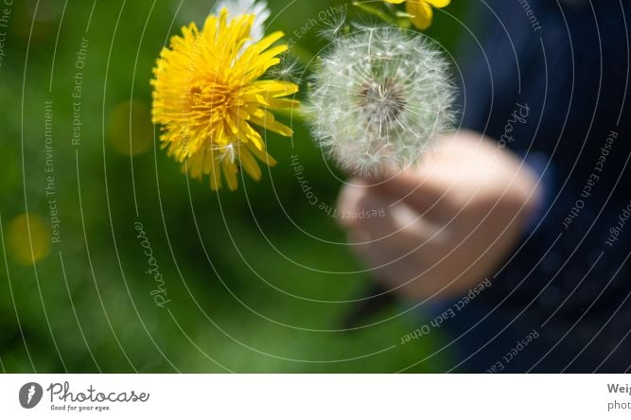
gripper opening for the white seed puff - 3.8 centimeters
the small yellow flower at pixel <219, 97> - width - 4.6 centimeters
